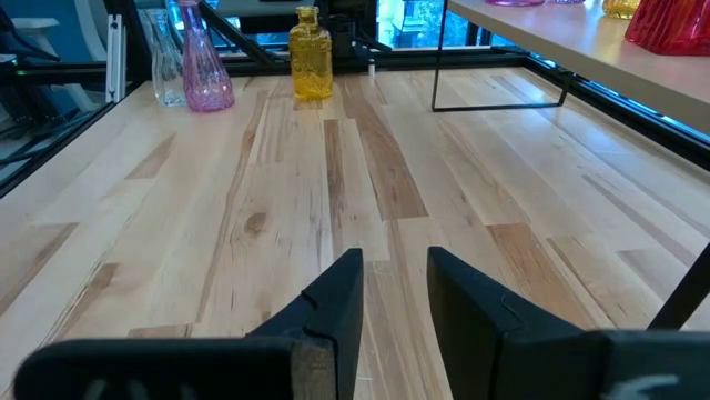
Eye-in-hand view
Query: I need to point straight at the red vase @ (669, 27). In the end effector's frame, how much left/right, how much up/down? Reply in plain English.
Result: Go 17.2 centimeters right and 7.8 centimeters up.
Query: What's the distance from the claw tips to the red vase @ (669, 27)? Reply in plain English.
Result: That's about 23.5 centimeters.
